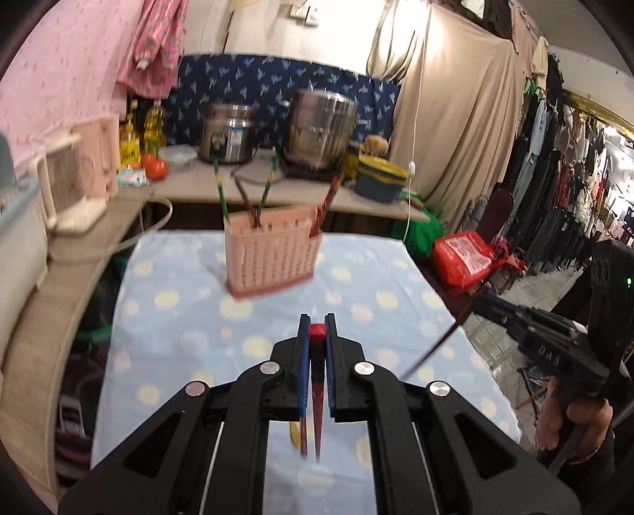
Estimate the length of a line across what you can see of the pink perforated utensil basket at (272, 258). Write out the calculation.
True size ≈ 16.0 cm
Edges: (267, 208), (279, 289)
Size in the image = √((279 − 267)² + (289 − 208)²) = 82 px
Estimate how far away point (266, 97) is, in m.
1.016
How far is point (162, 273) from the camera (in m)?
0.438
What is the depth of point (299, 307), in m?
0.459
